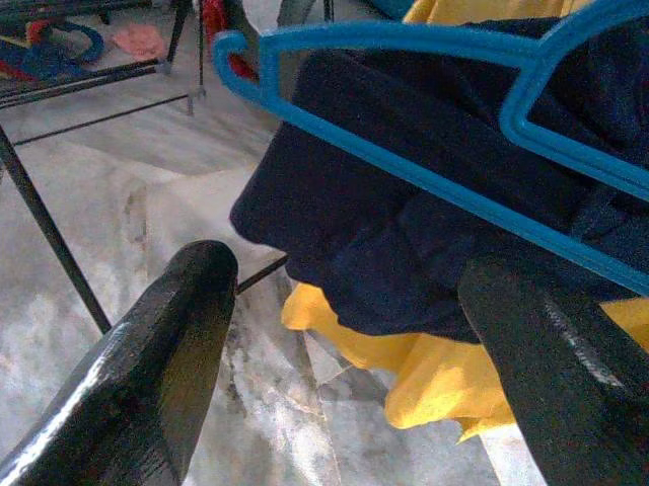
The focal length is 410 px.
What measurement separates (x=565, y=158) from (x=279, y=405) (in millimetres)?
678

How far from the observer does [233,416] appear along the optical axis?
0.699 metres

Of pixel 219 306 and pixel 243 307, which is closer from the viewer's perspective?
pixel 219 306

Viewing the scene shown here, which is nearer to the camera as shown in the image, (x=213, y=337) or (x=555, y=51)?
(x=213, y=337)

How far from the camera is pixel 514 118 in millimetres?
151

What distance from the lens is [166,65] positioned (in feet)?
3.753

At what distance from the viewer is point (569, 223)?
0.657ft

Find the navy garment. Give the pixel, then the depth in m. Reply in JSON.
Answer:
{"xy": [406, 244], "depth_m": 0.264}

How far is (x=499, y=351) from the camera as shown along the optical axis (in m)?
0.086

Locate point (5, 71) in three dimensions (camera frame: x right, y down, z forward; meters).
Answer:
(-0.749, -0.397, 0.941)

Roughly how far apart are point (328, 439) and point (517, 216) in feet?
2.116

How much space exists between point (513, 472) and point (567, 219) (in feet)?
2.424

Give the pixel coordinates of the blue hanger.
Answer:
(427, 45)

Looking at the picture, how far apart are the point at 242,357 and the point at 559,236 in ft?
2.221

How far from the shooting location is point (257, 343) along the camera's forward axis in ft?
2.570

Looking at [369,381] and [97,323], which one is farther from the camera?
[369,381]

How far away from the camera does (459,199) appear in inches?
7.05

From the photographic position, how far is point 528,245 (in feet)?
0.670

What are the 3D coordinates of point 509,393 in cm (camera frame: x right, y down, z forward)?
(3.6, 3.0, 8.2)
